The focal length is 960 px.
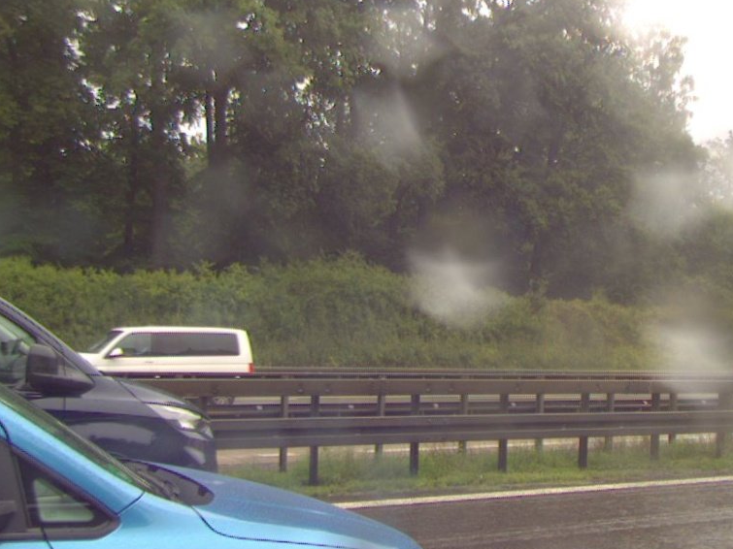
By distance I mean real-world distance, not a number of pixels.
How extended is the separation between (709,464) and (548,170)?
152 feet

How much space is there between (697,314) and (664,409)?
148 feet

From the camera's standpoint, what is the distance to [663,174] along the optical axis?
71.5 m

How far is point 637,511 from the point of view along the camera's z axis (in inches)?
502

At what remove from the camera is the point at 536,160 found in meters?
57.2

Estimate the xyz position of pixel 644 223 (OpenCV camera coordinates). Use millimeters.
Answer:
(17864, -3121, 60424)

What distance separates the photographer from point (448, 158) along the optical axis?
5212cm

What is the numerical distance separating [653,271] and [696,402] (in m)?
53.2

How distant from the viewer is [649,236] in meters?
61.0

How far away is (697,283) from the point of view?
66652 mm

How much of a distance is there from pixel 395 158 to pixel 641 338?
17.8 m

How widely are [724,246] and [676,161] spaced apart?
1124 cm

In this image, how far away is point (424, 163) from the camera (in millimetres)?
46966

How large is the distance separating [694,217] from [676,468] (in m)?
63.5

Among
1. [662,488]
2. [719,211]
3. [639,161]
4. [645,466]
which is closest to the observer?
[645,466]

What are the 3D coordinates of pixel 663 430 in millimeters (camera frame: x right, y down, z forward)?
(4779, 2386, 14843)

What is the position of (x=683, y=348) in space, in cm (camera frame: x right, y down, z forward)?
(1794, 398, 5247)

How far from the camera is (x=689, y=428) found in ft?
46.2

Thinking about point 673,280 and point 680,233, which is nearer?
point 673,280

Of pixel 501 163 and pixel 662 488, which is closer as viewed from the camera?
pixel 662 488

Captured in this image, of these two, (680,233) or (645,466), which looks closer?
(645,466)

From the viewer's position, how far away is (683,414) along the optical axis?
13.3 m

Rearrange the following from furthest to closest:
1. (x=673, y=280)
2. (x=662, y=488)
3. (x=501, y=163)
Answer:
(x=673, y=280) → (x=501, y=163) → (x=662, y=488)
